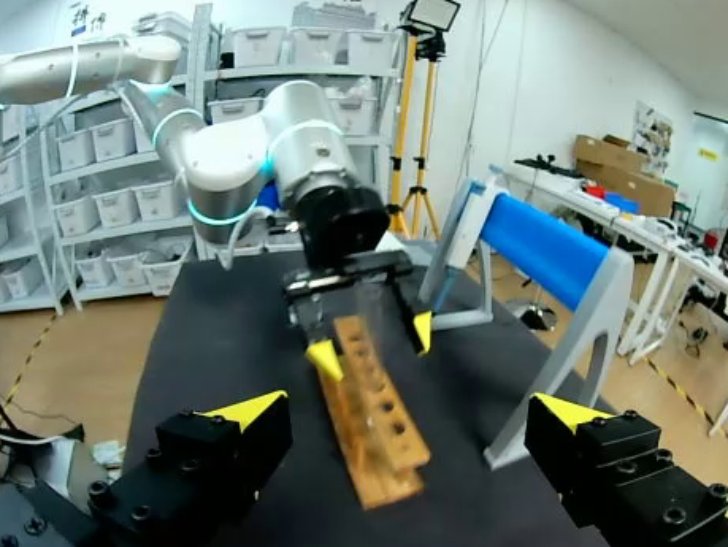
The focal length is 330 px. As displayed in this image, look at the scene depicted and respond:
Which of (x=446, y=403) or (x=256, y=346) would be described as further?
(x=256, y=346)

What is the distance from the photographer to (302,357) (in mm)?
513

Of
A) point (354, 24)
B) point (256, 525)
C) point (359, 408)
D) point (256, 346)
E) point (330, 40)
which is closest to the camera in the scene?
point (256, 525)

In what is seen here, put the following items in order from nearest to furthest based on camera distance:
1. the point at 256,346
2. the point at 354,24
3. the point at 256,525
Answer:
the point at 256,525
the point at 256,346
the point at 354,24

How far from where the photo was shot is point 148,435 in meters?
0.35

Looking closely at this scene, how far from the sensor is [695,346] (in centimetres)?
146.4

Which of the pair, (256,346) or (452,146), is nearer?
(256,346)

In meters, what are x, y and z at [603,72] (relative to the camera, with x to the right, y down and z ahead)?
(2.471, -2.234, 2.421)

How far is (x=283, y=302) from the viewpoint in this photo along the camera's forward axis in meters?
0.65

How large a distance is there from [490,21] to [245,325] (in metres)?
2.90

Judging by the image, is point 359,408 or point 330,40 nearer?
point 359,408

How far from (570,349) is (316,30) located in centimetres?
193.5

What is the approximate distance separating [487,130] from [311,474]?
286.4cm

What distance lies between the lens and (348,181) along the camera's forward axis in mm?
355

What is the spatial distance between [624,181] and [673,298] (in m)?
1.20

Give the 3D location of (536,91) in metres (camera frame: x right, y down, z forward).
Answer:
(1.518, -1.703, 2.437)

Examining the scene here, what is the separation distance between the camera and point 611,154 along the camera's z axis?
2525 mm

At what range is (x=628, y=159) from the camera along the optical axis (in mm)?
2683

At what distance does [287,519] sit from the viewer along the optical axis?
0.28 meters

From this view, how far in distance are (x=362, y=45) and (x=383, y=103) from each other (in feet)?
1.75

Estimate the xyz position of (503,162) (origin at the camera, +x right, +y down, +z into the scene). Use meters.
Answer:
(1.231, -1.016, 2.713)

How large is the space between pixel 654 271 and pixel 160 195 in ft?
9.17

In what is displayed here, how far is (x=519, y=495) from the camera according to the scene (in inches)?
11.24
